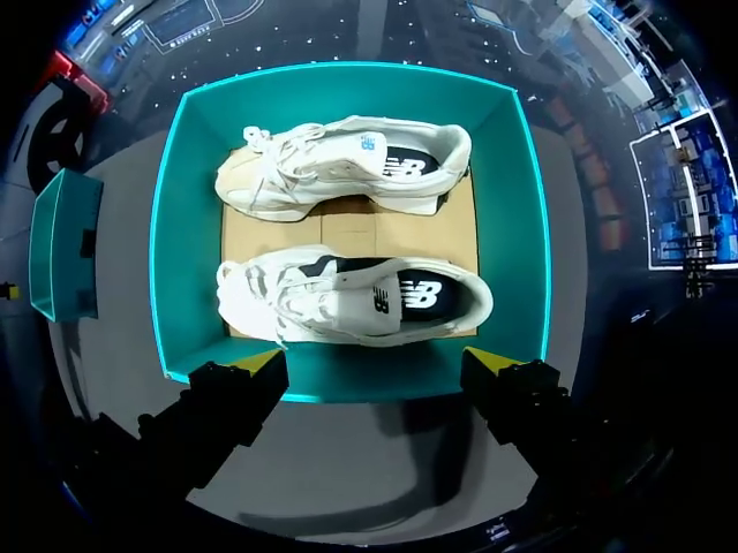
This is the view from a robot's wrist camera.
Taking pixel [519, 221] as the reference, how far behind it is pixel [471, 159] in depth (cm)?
9.2 cm
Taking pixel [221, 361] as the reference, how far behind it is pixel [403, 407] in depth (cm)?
10.5 cm
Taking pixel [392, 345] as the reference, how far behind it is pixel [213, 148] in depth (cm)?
4.3 cm
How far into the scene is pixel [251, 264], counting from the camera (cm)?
24.3 cm
